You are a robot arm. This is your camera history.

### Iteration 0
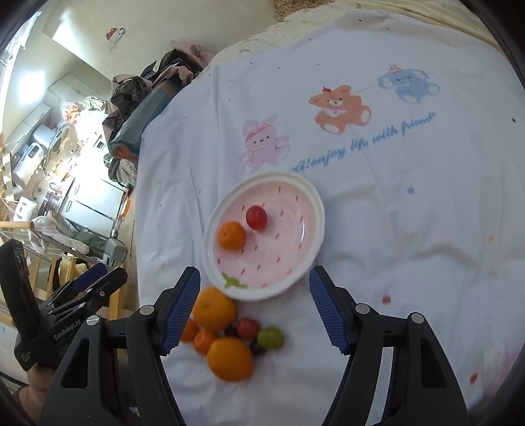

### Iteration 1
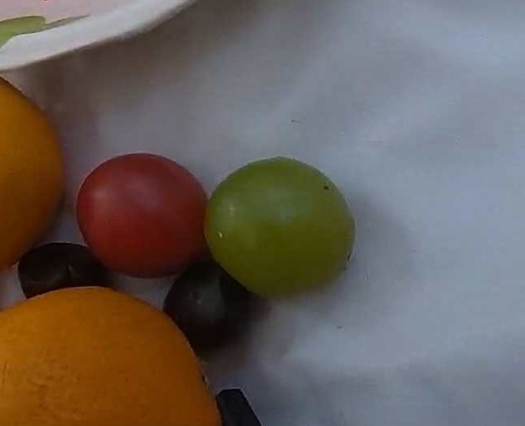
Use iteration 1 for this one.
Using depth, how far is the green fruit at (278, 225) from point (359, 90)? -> 41mm.
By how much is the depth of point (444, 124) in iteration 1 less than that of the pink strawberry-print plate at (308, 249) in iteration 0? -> 131mm.
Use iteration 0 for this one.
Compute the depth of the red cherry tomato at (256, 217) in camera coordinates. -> 295mm.
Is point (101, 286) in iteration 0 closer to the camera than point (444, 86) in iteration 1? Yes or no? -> No.
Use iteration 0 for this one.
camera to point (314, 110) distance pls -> 333mm.
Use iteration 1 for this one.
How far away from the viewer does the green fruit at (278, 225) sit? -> 100mm.
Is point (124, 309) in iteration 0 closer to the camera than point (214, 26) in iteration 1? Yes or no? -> No.
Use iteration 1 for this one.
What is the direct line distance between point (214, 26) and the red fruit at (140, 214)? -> 55mm.
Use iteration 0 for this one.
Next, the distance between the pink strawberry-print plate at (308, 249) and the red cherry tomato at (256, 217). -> 93mm.
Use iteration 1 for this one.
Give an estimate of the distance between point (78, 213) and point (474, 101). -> 99mm.
